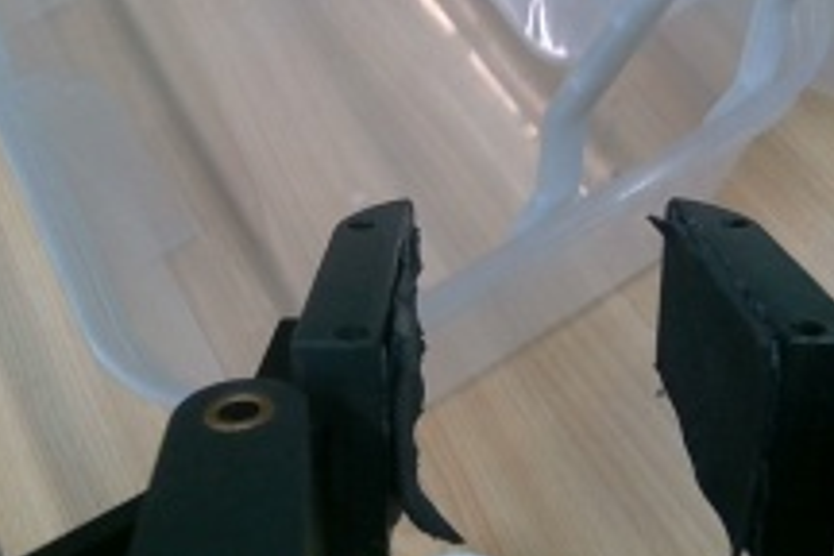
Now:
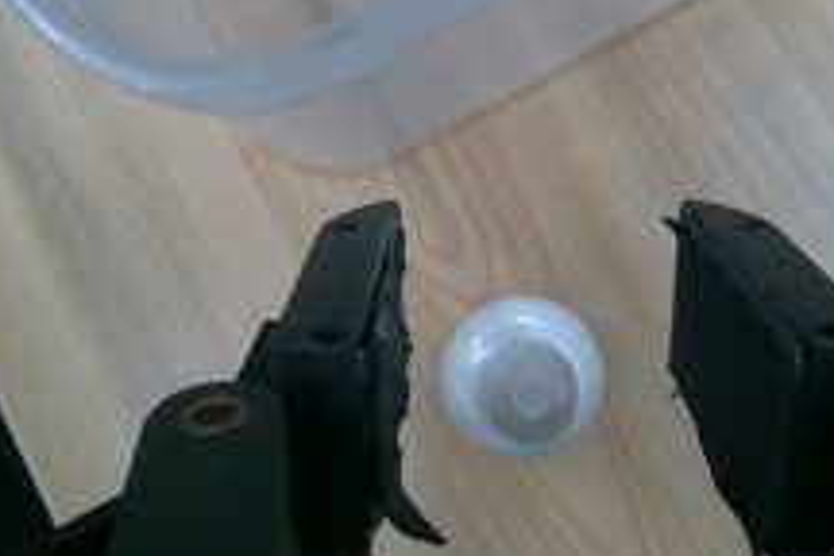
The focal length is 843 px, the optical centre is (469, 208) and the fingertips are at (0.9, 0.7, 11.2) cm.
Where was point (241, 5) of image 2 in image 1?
[236, 327]
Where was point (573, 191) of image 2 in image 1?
[506, 466]
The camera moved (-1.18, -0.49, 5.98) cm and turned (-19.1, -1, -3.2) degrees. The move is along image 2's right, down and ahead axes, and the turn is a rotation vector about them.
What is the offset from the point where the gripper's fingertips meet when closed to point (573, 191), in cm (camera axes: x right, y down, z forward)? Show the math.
Same point in image 1: (506, 466)
Lens distortion: small
Without the rotation = (506, 466) rotated by (19.1, 1, 3.2) degrees = (513, 180)
Shift in x = 513 − 573 = -60 px
Pixels from centre = 513 − 469 = 44 px
Depth = (focal length × move right − pixels from centre × move ahead) / shift = (843 × (-1.18) − 44 × 5.98) / (-60) = (-994.74 − 263.12) / (-60) = -1257.86 / (-60) = 21.0 cm
Right of the camera = (x − centre x) × depth / focal length = (573 − 469) × 21.0 / 843 = 2.6 cm
Down from the camera = (y − centre y) × depth / focal length = (191 − 208) × 21.0 / 843 = -0.4 cm
From the fingertips = (right, down, depth) − fingertips = (2.6, -0.4, 21.0) − (0.9, 0.7, 11.2) = (1.7, -1.1, 9.8) cm
Would closing now pinch that exact spot? no
